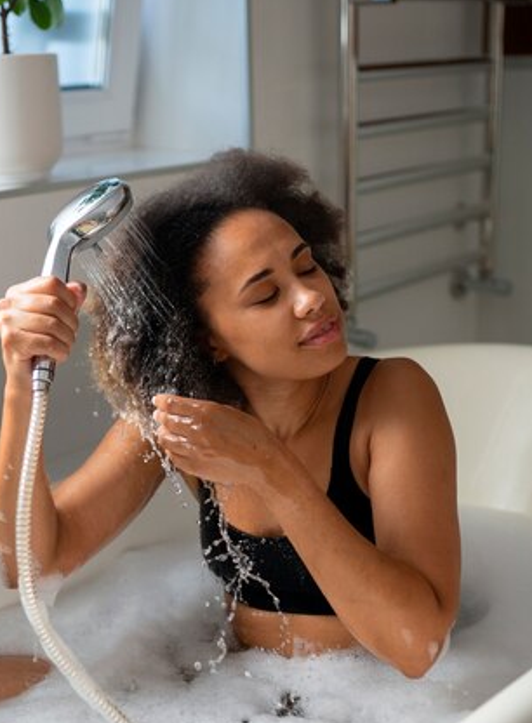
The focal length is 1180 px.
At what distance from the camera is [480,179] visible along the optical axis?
302 cm

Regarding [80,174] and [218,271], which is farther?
[80,174]

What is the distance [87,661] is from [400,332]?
59.3 inches

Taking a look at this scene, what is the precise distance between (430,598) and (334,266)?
0.45 m

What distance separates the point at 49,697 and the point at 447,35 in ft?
6.41

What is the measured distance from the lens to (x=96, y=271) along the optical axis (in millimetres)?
1434

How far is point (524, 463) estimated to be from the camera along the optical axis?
2.12 meters

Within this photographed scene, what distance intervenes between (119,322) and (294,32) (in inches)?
45.7

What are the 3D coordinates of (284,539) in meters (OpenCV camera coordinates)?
(0.02, 0.21, 1.41)

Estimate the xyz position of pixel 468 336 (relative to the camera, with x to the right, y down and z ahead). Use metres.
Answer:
(0.53, -0.07, 3.14)

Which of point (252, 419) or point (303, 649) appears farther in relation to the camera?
point (303, 649)

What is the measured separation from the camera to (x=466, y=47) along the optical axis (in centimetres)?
292

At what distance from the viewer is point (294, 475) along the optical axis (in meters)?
1.22

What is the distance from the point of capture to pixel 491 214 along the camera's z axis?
292 cm

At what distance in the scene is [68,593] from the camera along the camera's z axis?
174 centimetres

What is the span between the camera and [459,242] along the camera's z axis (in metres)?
3.02

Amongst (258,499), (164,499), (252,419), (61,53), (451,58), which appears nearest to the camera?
(252,419)

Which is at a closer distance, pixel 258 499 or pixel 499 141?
pixel 258 499

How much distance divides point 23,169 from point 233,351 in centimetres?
63

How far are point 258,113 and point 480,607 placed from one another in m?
1.08

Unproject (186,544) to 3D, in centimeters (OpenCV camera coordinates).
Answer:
(-13, 30, 190)

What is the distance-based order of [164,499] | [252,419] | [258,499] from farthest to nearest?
[164,499] → [258,499] → [252,419]

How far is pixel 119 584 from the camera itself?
69.7 inches
